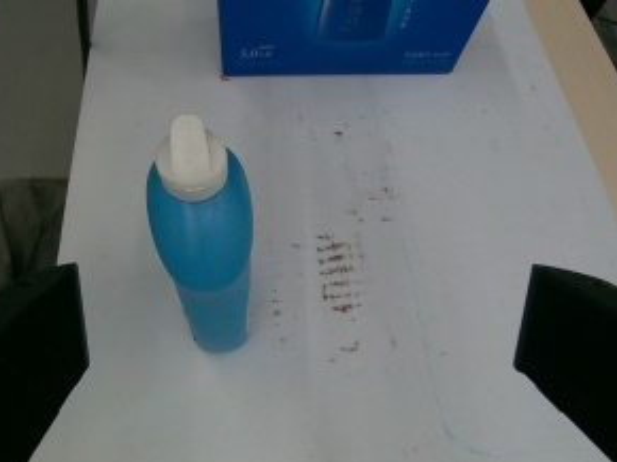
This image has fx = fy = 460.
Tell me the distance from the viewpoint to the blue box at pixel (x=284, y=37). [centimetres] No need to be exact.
The depth is 45 cm.
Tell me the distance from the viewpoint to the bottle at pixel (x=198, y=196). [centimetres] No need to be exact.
The depth is 22 cm.
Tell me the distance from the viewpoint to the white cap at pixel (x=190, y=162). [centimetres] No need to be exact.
The depth is 21 cm.
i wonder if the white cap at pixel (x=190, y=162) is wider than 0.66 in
yep
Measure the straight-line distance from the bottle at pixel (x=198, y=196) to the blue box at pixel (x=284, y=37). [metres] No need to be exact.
0.30 m or so.
